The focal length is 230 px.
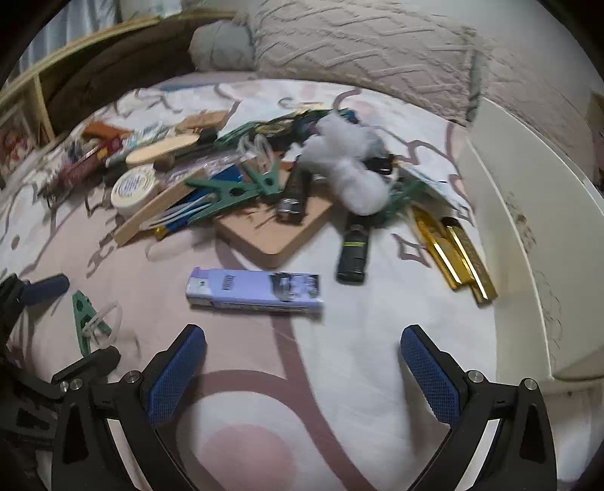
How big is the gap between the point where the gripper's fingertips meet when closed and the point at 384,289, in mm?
52

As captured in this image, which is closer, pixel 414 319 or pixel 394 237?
pixel 414 319

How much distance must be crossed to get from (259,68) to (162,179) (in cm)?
62.5

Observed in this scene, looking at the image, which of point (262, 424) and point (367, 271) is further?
point (367, 271)

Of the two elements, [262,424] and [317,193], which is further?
[317,193]

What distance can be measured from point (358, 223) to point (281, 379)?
11.1 centimetres

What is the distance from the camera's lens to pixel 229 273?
125mm

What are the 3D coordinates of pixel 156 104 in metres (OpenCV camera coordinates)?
(-0.321, -0.337, 0.343)

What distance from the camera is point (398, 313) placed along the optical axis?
127mm

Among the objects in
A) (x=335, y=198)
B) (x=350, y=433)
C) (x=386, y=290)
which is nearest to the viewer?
(x=350, y=433)

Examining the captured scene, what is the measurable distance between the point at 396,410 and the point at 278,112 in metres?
0.307

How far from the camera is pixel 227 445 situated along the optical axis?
0.079 m

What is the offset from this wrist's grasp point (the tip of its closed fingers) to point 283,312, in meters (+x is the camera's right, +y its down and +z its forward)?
(-0.012, -0.007, -0.005)

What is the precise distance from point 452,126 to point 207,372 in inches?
16.98

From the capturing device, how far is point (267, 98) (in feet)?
1.037

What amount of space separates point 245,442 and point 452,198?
10.38 inches

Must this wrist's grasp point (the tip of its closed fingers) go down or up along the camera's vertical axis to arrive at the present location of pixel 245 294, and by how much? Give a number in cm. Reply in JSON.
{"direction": "up", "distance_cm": 1.8}

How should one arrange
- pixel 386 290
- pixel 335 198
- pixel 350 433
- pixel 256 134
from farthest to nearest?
pixel 256 134, pixel 335 198, pixel 386 290, pixel 350 433

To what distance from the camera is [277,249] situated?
0.134 meters

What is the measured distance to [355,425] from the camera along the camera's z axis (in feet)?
0.292

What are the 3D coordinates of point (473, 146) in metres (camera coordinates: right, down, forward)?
(0.213, -0.142, 0.210)

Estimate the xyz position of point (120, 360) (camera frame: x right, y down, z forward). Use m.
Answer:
(-0.109, 0.059, 0.096)

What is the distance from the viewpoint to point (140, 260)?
141 mm

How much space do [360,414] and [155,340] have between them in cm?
11.7

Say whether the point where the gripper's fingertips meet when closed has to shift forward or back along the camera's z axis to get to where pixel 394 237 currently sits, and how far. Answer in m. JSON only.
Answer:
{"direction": "forward", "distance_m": 0.034}

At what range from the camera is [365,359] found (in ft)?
0.361

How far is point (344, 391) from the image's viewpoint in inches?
3.94
